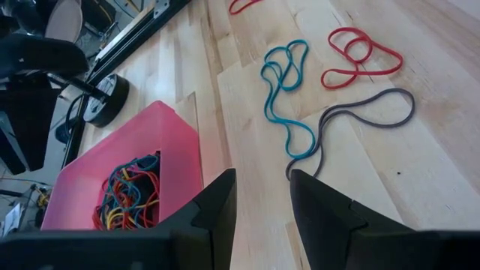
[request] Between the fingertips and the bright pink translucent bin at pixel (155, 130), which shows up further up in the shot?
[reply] The bright pink translucent bin at pixel (155, 130).
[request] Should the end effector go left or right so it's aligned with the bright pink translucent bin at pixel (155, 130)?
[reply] Left.
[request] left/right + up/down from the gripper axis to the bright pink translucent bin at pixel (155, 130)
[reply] 0.132 m left / 0.051 m down.
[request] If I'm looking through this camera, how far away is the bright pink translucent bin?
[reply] 0.338 m.
